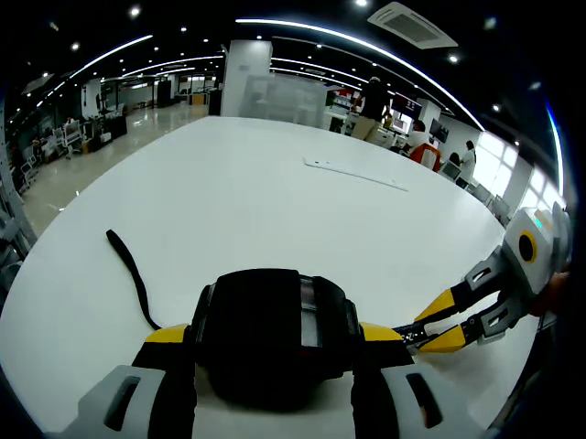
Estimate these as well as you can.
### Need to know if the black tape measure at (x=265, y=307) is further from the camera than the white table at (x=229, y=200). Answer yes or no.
no

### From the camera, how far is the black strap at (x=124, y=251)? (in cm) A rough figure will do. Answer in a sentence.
In this image, the depth of the black strap at (x=124, y=251) is roughly 16cm.

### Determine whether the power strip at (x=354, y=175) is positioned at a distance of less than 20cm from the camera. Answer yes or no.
no

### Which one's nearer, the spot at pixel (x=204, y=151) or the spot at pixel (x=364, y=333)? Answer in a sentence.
The nearer to the camera, of the spot at pixel (x=204, y=151) and the spot at pixel (x=364, y=333), is the spot at pixel (x=364, y=333).

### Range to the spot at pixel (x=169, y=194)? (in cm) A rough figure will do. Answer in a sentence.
Seen from the camera, the spot at pixel (x=169, y=194) lies at a depth of 25cm.

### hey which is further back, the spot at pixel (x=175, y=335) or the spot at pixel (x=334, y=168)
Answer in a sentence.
When the spot at pixel (x=175, y=335) and the spot at pixel (x=334, y=168) are compared by camera distance, the farther is the spot at pixel (x=334, y=168).

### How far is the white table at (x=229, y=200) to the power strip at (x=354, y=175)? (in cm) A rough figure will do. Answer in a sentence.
Taking depth into account, the white table at (x=229, y=200) and the power strip at (x=354, y=175) are 29cm apart.

